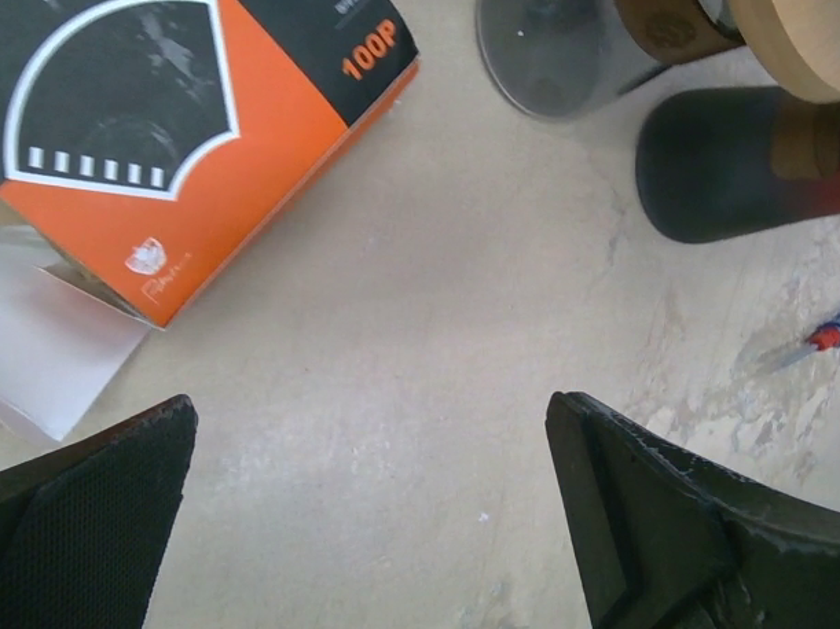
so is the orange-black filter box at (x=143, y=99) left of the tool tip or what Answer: Yes
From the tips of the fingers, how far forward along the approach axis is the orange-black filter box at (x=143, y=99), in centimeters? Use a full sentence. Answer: Along where the gripper points, the separation between its tips and the orange-black filter box at (x=143, y=99) is 6.9 cm.
